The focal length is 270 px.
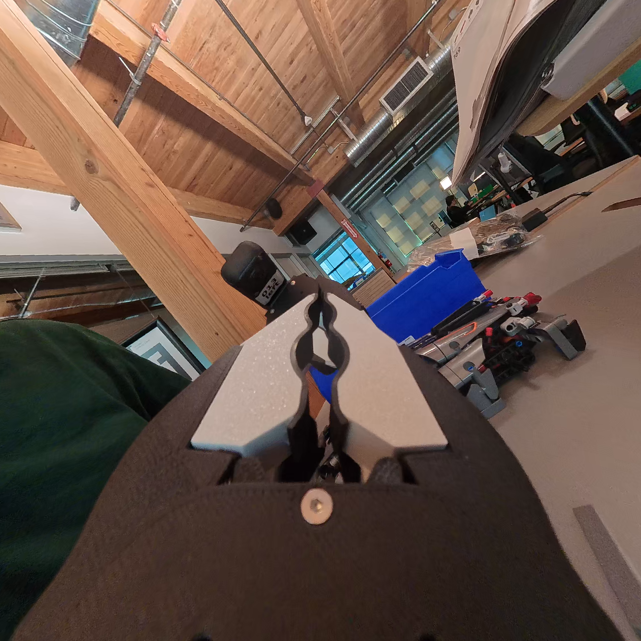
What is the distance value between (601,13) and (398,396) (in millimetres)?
236

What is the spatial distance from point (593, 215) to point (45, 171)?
11.007ft

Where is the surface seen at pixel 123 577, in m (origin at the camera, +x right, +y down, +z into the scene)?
(-0.030, 0.039, 0.041)

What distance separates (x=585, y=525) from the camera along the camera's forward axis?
0.388ft

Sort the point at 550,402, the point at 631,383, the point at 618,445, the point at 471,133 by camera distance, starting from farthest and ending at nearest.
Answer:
the point at 471,133
the point at 550,402
the point at 631,383
the point at 618,445

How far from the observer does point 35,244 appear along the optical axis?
187.1 cm

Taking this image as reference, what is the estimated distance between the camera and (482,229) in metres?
0.577

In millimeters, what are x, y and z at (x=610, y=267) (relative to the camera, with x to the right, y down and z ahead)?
(299, -54, 277)

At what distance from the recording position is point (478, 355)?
0.722 ft

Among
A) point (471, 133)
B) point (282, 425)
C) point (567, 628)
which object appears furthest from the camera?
point (471, 133)

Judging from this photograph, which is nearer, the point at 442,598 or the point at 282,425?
the point at 442,598

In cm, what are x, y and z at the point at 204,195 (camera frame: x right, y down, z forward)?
(-172.8, -186.2, 399.5)

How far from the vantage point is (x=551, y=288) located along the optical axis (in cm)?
32.8

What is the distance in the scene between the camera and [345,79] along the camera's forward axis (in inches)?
133.30

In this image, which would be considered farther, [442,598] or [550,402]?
[550,402]

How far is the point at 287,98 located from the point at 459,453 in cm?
458.5

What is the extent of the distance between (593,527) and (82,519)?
351 millimetres

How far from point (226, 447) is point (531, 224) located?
2.436 ft

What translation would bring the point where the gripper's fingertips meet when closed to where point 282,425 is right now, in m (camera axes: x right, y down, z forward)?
(-0.010, 0.041, -0.085)

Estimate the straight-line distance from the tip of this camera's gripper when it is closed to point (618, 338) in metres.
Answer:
0.223

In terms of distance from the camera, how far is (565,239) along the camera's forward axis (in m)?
0.429

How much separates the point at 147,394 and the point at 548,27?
0.528 metres

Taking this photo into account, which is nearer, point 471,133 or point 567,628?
point 567,628

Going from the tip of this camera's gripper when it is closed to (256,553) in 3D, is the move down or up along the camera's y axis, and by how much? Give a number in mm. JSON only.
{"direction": "down", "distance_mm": 53}

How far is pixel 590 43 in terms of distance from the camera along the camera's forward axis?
153 millimetres

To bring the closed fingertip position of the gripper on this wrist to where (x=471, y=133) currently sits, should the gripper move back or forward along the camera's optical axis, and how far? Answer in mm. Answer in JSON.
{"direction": "forward", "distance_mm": 147}

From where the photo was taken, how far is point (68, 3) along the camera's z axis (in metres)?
1.154
